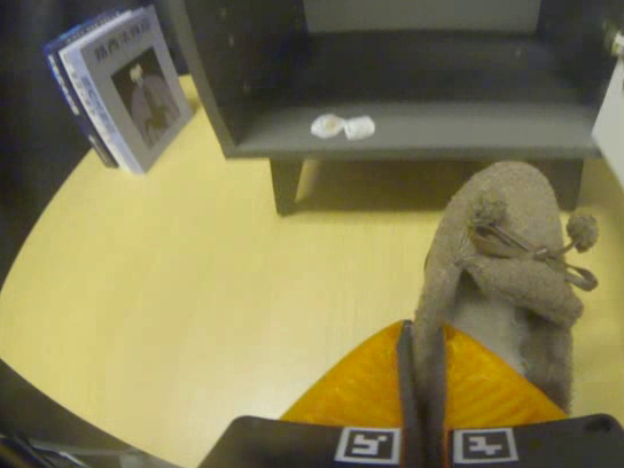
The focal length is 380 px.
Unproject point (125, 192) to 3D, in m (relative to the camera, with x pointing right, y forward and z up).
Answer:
(-0.301, 0.542, 0.061)

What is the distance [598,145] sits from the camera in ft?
0.82

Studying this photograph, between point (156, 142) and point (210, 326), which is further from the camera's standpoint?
point (156, 142)

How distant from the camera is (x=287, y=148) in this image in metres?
0.33

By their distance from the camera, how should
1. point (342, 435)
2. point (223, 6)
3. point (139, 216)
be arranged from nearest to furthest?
point (342, 435)
point (223, 6)
point (139, 216)

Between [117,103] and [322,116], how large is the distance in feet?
1.10

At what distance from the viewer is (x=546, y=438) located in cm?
6.0

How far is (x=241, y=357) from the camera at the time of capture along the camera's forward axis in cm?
35.2

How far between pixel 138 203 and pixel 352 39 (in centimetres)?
41.3

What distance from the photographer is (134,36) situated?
441 millimetres

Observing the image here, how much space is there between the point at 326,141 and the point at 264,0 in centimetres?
20.0

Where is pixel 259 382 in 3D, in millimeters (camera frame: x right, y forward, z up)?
(-59, 333, -160)

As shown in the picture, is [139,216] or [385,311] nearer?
[385,311]

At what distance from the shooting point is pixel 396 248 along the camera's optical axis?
379 mm

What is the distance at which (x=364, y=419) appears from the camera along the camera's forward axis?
9.0 centimetres

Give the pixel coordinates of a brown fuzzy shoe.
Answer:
(512, 263)

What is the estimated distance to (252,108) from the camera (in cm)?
36.4

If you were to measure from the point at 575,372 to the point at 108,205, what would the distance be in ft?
2.10
